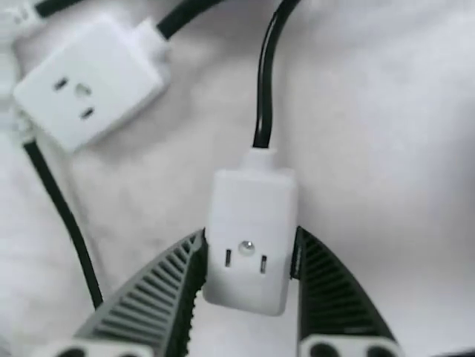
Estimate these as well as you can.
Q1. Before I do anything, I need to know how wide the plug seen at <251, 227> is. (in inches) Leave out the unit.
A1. 1.1

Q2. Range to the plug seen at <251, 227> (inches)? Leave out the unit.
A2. 4.4

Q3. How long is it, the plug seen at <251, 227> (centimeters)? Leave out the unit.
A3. 5.5

